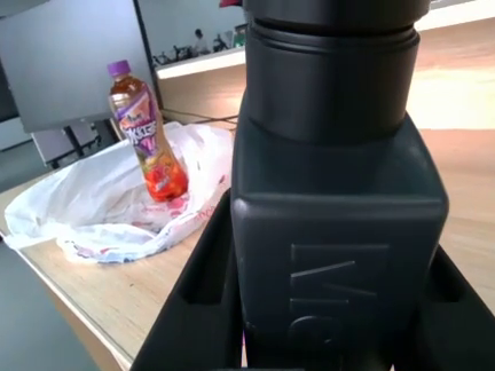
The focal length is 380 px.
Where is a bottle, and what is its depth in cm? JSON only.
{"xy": [132, 101], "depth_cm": 54.3}
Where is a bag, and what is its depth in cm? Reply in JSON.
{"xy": [89, 207], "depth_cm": 62.6}
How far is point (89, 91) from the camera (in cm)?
91.9
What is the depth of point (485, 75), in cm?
48.9
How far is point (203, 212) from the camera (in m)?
0.472
